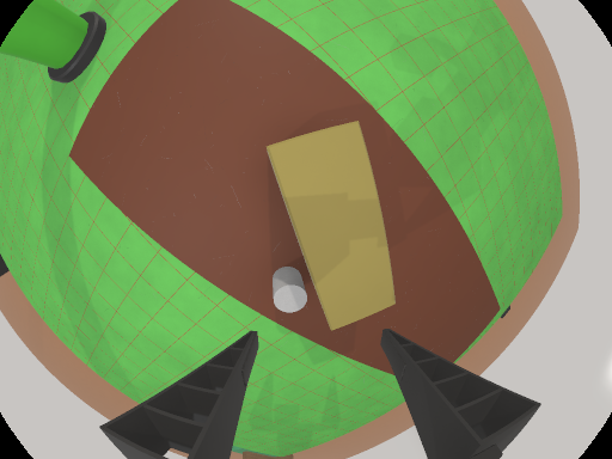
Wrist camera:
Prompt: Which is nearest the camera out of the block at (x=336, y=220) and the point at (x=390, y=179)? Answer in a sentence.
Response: The nearer to the camera, of the block at (x=336, y=220) and the point at (x=390, y=179), is the block at (x=336, y=220).

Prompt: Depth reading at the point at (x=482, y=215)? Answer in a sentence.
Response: The point at (x=482, y=215) appears at a camera distance of 23.2 cm.

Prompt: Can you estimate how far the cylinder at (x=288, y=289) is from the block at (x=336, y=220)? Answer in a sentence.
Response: The estimated distance from the cylinder at (x=288, y=289) to the block at (x=336, y=220) is 8.1 cm.

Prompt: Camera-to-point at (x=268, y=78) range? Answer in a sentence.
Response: From the look of it, the point at (x=268, y=78) is 15.4 cm from the camera.

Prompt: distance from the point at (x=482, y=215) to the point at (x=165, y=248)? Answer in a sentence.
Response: From the point at (x=482, y=215) to the point at (x=165, y=248) it is 37.5 cm.

